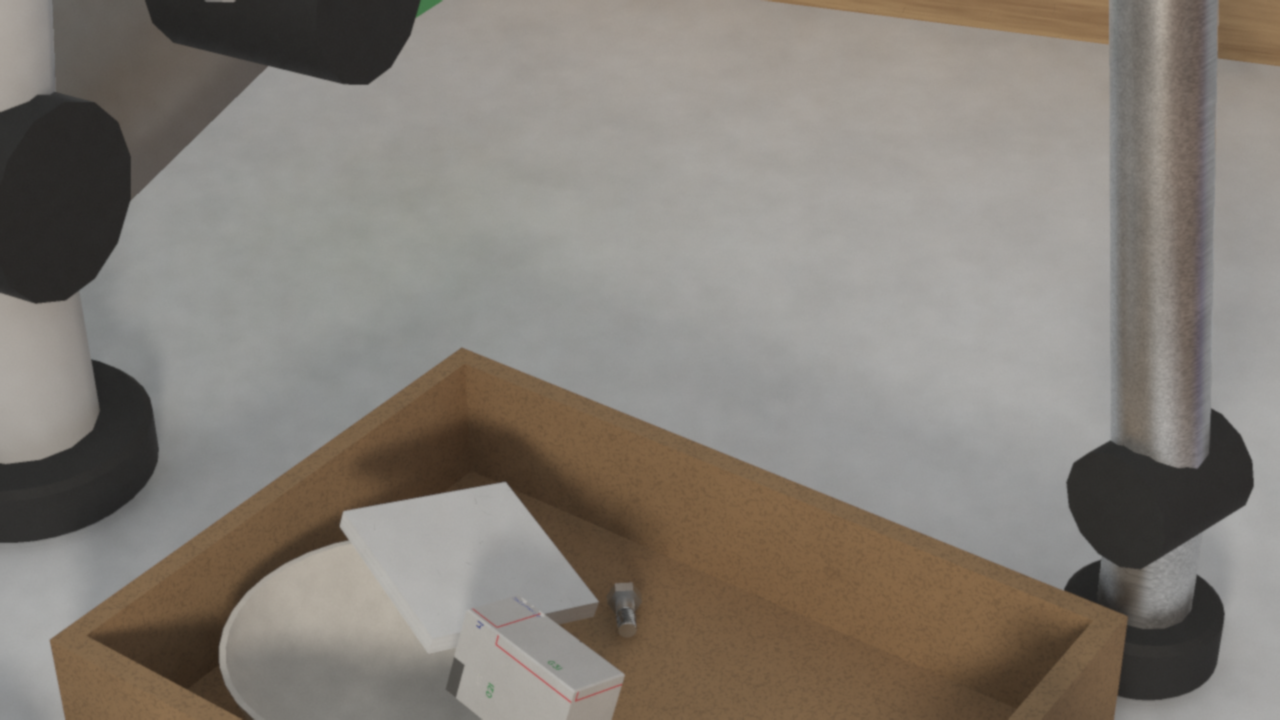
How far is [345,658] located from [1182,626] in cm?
41.2

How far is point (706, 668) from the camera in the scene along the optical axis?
1170 millimetres

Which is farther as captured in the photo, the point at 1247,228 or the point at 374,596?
the point at 1247,228

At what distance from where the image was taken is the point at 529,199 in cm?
157.2

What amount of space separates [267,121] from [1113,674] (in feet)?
2.67

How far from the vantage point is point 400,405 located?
1.24 metres

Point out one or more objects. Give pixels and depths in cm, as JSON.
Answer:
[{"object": "tile", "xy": [463, 560], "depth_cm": 112.3}]

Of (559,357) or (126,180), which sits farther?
(559,357)

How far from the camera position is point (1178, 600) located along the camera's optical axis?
1.14 metres

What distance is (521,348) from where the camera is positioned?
1421 millimetres

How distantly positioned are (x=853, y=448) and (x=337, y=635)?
328 mm

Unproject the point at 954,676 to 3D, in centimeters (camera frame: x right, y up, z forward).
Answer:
(15.5, -15.6, 115.8)

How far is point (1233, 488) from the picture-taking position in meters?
1.11

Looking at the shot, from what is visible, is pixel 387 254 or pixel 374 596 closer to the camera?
pixel 374 596

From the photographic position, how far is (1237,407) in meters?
1.36

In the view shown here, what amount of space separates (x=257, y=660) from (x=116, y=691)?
0.08 metres

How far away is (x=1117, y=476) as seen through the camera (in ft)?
3.59

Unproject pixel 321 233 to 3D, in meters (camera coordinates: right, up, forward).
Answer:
(-0.209, 0.083, 1.538)
